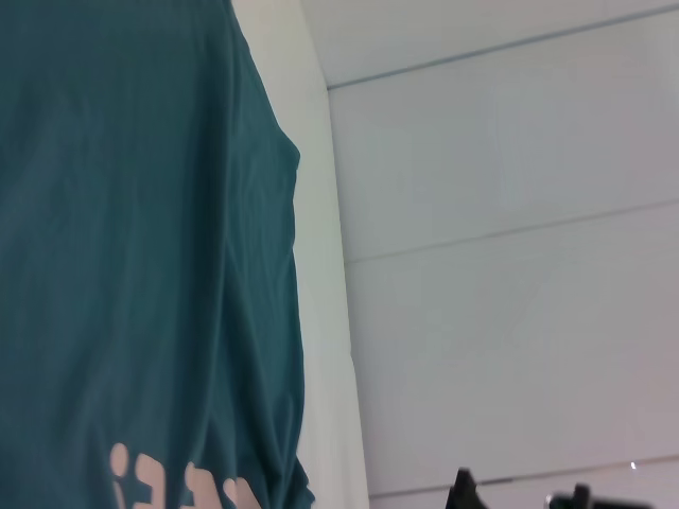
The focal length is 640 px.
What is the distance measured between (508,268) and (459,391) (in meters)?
0.218

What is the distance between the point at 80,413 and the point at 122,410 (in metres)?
0.035

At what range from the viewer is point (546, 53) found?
3.980 ft

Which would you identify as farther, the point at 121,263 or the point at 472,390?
the point at 472,390

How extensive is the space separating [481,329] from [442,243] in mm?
164

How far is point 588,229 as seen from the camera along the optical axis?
41.04 inches

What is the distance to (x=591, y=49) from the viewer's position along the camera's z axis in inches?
47.10

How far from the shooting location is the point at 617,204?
1.051 m

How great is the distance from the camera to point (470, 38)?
1214 millimetres

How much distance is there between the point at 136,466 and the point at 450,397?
2.425 feet

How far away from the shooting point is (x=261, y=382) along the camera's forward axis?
42.9 centimetres

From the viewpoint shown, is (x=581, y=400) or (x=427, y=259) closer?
(x=581, y=400)

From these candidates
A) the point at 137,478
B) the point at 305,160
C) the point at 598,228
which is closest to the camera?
the point at 137,478

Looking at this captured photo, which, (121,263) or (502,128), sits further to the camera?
(502,128)

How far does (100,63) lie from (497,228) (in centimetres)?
85.1

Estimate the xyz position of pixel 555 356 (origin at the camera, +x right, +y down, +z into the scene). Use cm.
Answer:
(32.9, 14.4, 96.0)

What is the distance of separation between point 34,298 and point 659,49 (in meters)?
1.226

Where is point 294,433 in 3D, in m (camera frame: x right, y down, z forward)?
(-0.030, 0.138, 0.512)

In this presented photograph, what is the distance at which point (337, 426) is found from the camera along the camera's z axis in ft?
2.543

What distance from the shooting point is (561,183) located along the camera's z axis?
108.9 centimetres

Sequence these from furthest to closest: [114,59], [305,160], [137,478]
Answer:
1. [305,160]
2. [114,59]
3. [137,478]

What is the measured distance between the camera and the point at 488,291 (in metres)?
1.030

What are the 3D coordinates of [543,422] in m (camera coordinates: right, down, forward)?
(0.299, 0.232, 0.923)
